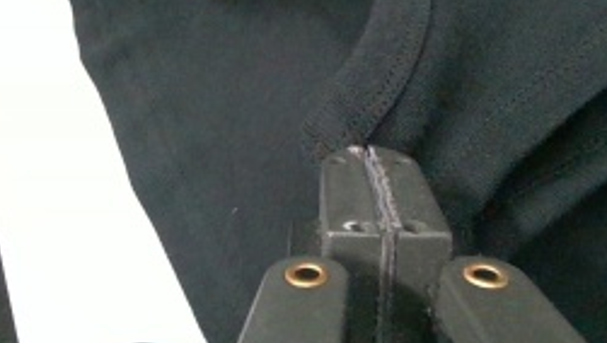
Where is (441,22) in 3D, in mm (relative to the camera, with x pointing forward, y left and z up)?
(161, -43, 46)

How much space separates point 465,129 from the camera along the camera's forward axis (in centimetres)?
14.5

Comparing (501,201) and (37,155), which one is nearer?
(501,201)

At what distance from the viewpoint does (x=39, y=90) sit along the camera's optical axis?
25.6cm

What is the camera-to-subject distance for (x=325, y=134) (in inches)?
6.48

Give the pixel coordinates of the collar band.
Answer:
(390, 30)

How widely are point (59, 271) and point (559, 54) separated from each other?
0.188m

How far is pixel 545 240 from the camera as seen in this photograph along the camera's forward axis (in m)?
0.135

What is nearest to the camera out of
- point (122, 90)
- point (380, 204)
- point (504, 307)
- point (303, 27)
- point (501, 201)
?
point (504, 307)

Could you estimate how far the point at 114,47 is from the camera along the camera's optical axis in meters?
0.244

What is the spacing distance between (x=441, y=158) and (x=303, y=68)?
73 millimetres

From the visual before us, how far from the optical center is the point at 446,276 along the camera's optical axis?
76 mm

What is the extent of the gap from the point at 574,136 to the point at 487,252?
0.039m

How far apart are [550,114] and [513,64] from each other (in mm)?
26

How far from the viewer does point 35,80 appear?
261 millimetres

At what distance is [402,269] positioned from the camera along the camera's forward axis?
84 millimetres

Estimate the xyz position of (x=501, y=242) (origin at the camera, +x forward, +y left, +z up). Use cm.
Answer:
(13.4, -5.1, -1.8)

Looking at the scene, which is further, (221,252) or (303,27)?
(303,27)

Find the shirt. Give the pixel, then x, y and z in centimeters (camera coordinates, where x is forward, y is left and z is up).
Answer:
(586, 6), at (14.7, -8.1, 4.8)
